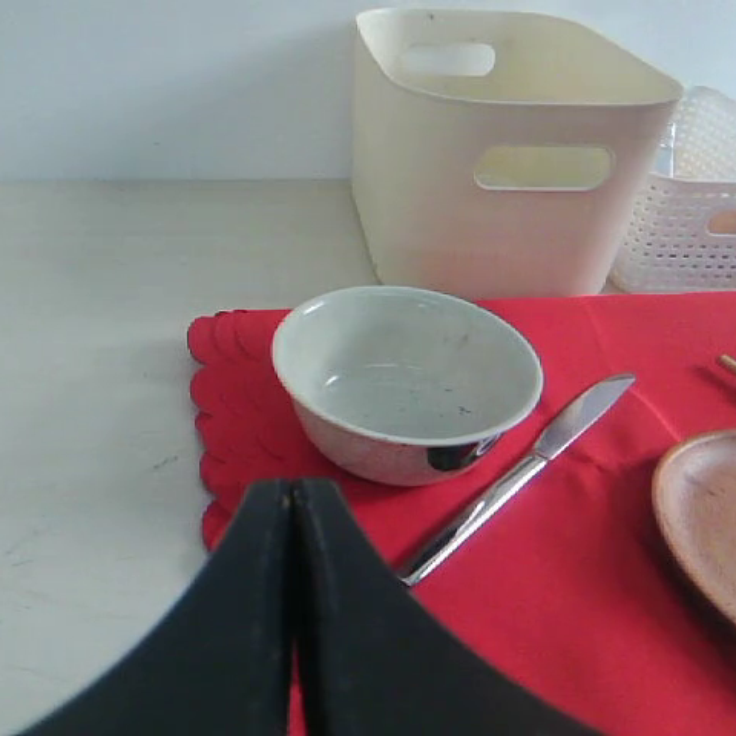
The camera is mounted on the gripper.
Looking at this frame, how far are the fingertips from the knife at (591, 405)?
Around 32.0 cm.
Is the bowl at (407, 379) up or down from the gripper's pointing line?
Down.
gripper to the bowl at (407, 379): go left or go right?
Right.
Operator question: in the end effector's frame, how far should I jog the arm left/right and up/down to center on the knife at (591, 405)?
15.9 cm to the right, 10.2 cm down.
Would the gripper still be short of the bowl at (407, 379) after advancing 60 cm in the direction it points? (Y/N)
N.
